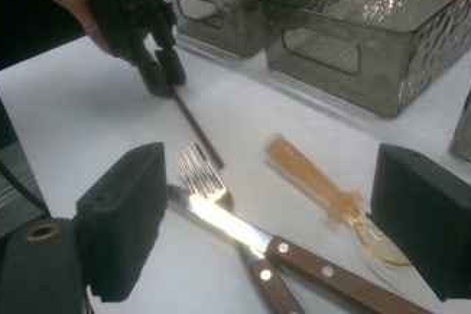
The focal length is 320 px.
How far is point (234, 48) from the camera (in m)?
0.373
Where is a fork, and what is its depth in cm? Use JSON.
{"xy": [205, 185], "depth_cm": 24.3}
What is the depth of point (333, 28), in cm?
24.5
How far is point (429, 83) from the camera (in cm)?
27.3
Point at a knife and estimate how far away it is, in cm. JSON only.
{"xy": [282, 252], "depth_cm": 18.2}
